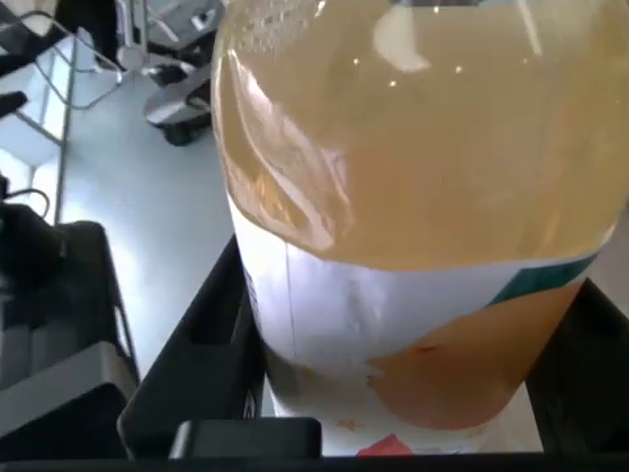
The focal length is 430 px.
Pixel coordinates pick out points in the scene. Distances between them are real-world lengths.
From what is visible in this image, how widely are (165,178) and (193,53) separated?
0.609 m

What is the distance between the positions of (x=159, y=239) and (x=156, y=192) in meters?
0.300

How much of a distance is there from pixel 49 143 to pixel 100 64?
2.152ft

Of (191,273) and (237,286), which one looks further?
(191,273)

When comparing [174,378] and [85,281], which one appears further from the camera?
[85,281]

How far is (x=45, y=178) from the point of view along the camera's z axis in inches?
99.54

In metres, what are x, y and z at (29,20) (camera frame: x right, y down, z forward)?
(-1.536, -1.167, 2.399)

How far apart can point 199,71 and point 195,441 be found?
6.855ft

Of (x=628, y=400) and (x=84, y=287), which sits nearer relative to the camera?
(x=628, y=400)

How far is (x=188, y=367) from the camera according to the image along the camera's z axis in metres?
0.079

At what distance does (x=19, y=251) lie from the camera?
46.4cm

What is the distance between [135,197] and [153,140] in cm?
38.2

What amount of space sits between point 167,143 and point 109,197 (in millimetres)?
387

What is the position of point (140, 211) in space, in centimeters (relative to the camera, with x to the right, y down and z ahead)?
(-79.0, -11.1, 200.8)

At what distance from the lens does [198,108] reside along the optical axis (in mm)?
1900

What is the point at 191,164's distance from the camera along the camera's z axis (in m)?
2.045

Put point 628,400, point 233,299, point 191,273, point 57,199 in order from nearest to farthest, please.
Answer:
1. point 628,400
2. point 233,299
3. point 191,273
4. point 57,199

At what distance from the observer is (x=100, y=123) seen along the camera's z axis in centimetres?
268.4

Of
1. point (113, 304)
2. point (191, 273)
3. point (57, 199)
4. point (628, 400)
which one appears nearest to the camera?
point (628, 400)

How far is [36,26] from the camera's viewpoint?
7.943 feet

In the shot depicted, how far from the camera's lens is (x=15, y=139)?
2.521 metres

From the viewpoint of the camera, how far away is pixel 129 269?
1.824 meters

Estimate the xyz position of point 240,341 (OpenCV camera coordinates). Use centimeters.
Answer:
(-1.4, 2.0, 8.4)
